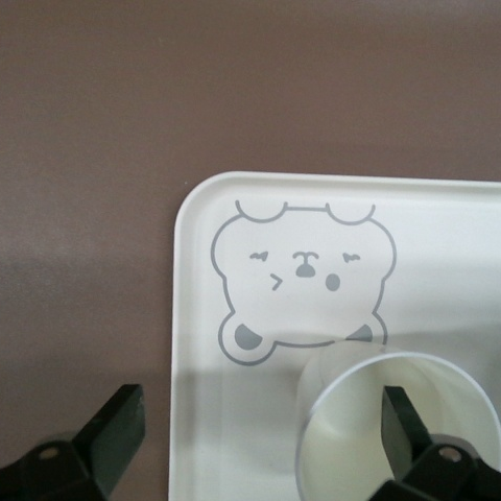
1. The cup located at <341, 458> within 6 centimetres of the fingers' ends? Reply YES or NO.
NO
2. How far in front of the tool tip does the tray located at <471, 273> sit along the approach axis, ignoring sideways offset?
The tray located at <471, 273> lies ahead of the gripper tips, along the gripper axis, by 7.1 centimetres.
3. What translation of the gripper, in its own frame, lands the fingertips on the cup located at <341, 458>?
The fingertips will meet the cup located at <341, 458> after a gripper-frame move of 3.8 centimetres right, 4.8 centimetres down and 4.2 centimetres forward.
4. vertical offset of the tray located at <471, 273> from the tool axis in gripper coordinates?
The TCP, moving up or down in the gripper's frame to center on the tray located at <471, 273>, needs to go 4.5 centimetres up.
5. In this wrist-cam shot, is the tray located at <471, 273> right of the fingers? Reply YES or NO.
YES
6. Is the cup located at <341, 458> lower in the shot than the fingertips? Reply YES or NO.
YES.
